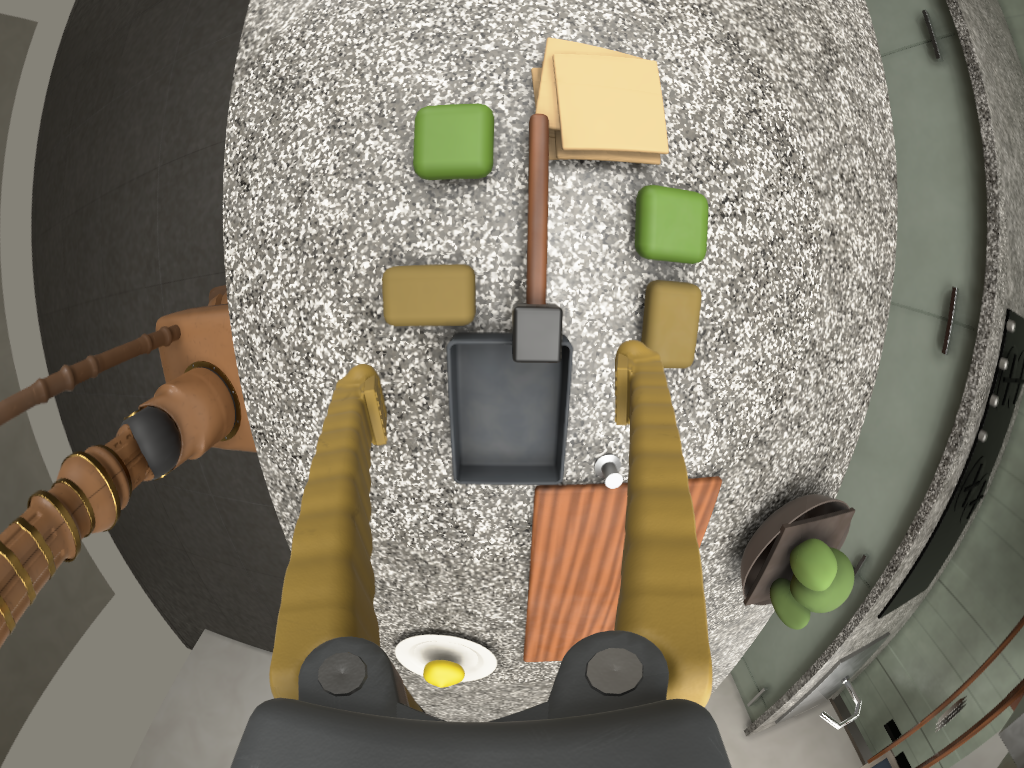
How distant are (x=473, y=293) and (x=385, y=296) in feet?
0.349

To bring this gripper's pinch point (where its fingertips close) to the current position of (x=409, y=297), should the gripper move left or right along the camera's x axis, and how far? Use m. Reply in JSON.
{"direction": "left", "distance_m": 0.112}

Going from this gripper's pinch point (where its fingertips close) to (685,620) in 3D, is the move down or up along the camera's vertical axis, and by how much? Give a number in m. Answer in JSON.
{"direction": "down", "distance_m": 0.045}

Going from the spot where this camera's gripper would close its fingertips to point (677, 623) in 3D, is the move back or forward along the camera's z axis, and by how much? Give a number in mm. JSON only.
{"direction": "back", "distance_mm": 176}

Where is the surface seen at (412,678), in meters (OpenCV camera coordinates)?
(-0.264, 0.781, 0.793)

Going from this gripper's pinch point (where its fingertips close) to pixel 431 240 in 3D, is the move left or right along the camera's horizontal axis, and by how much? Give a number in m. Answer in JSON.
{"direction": "left", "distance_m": 0.092}

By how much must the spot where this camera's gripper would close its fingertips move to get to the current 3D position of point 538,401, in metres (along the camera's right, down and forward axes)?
(0.044, 0.025, 0.288)

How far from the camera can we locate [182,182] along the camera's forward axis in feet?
3.733

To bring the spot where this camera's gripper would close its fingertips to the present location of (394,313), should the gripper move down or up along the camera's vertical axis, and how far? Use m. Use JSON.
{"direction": "up", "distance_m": 0.083}

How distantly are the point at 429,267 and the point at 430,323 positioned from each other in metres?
0.067

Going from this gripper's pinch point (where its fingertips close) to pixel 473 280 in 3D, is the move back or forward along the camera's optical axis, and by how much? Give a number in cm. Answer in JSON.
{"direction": "forward", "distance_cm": 20.7}

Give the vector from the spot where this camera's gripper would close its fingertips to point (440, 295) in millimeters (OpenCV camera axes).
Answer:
(-75, -102, 203)

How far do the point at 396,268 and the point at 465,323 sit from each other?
4.22 inches

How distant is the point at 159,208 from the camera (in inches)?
45.82

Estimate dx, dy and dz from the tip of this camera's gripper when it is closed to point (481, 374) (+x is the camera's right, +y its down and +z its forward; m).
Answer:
(-0.032, -0.012, 0.274)

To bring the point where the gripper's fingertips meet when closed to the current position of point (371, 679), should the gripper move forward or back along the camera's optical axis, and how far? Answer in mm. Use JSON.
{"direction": "back", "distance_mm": 186}

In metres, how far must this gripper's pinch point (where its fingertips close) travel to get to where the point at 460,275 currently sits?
0.238

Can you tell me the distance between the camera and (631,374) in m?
0.189

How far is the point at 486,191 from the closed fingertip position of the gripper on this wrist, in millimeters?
309

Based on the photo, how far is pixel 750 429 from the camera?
551mm
